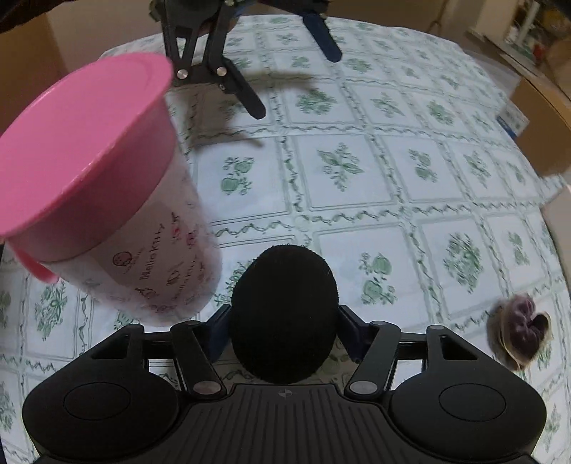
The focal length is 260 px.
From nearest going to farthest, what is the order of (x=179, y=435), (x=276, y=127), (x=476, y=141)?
1. (x=179, y=435)
2. (x=276, y=127)
3. (x=476, y=141)

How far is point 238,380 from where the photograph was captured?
0.119m

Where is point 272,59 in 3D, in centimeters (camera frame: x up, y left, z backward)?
(22.9, 1.6, -26.8)

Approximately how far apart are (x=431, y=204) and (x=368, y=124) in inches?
3.75

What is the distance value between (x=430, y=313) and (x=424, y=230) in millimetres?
62

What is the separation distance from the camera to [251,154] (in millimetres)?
195

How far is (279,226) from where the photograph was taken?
0.173m

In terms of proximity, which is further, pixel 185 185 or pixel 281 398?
pixel 185 185

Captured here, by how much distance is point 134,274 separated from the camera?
92 mm

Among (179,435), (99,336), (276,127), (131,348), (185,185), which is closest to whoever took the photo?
(179,435)

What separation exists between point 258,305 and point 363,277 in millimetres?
71

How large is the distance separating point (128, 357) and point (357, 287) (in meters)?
0.132

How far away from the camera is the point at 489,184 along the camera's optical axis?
21.4 cm

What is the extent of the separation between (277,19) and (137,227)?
0.471 metres

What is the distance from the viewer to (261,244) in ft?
0.547

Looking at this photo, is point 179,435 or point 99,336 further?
point 99,336

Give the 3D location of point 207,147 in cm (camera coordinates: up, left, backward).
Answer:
(7.9, 6.1, -19.6)

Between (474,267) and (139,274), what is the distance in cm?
22.0

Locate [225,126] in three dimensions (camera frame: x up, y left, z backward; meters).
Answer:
(0.102, 0.051, -0.207)

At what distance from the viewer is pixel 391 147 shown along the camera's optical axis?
21.4 cm

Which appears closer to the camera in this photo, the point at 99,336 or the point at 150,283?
the point at 150,283

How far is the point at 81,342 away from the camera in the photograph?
126mm

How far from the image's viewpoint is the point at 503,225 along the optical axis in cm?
19.3
